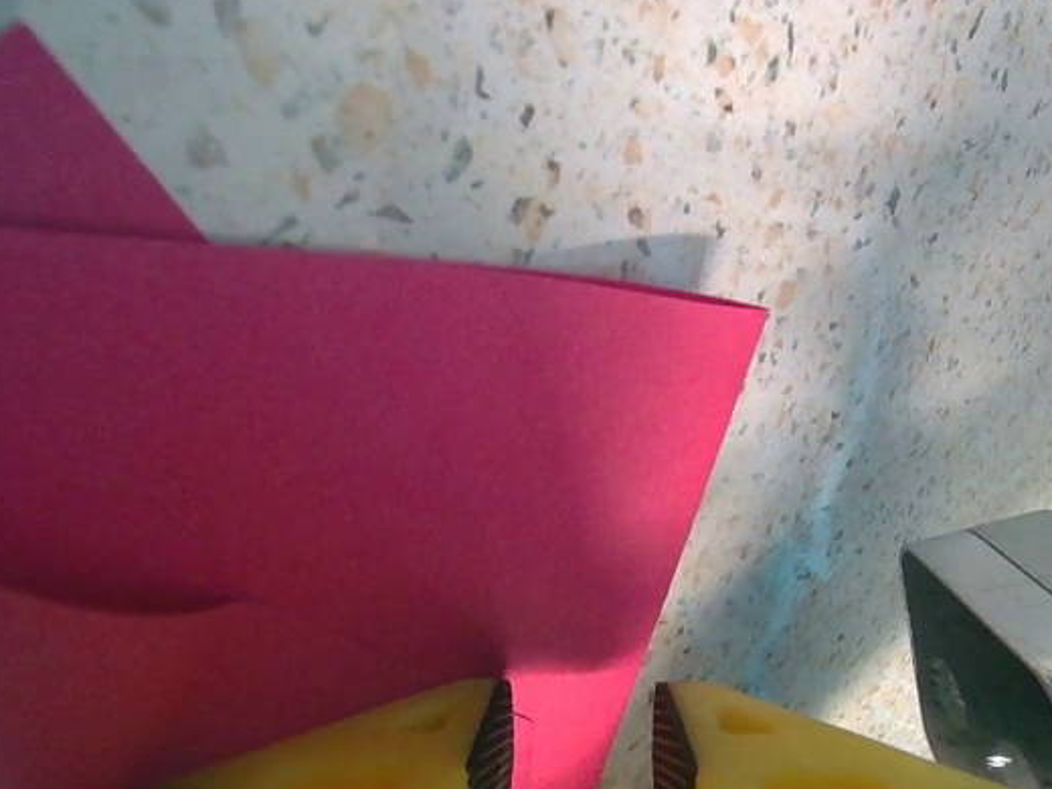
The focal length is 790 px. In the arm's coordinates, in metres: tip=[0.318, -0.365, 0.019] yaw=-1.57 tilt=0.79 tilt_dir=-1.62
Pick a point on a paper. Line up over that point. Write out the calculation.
Paper: pixel (257, 496)
Where the gripper would land: (546, 687)
Offset right in the picture ≈ -0.028 m
Offset up in the picture ≈ 0.041 m
Picture right, in the arm's axes = (cos(yaw), sin(yaw)) = (cos(-1.57), sin(-1.57)) = (0.001, -1.000)
Picture up, in the arm's axes = (-sin(yaw), cos(yaw)) = (1.000, 0.001)
Move = offset right × picture right + offset up × picture up = -0.028 × (0.001, -1.000) + 0.041 × (1.000, 0.001) = (0.041, 0.028) m
New position = tip + move = (0.318, -0.365) + (0.041, 0.028) = (0.359, -0.337) m
Length of the move = √(0.041² + 0.028²) = 0.050 m
Already lined up (within 0.02 m)? 0.050 ≥ 0.02, so no
